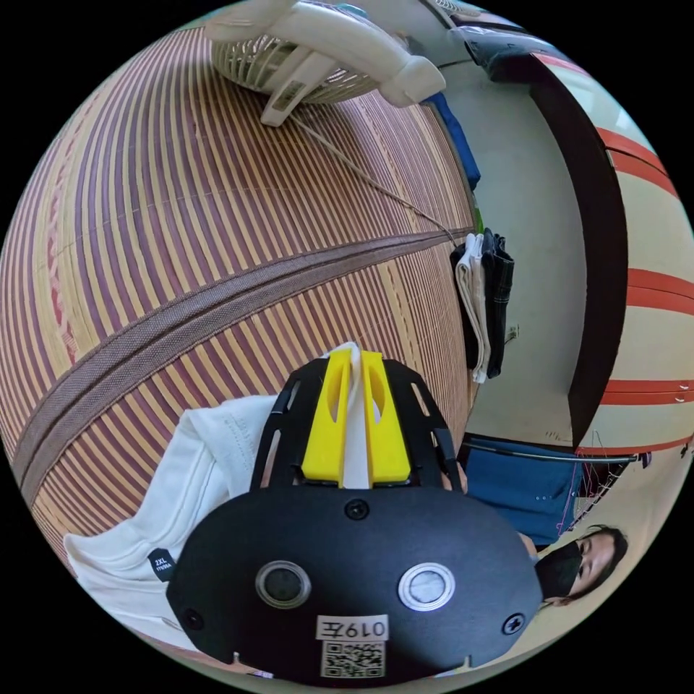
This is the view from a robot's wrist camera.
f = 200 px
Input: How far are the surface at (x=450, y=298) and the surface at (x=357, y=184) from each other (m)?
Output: 0.498 m.
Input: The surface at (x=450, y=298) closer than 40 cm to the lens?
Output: No.
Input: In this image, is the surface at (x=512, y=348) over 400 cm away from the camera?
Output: No.
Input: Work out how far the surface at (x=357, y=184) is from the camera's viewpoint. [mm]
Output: 307 mm.
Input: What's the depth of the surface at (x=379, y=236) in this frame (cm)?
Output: 35.2 cm.
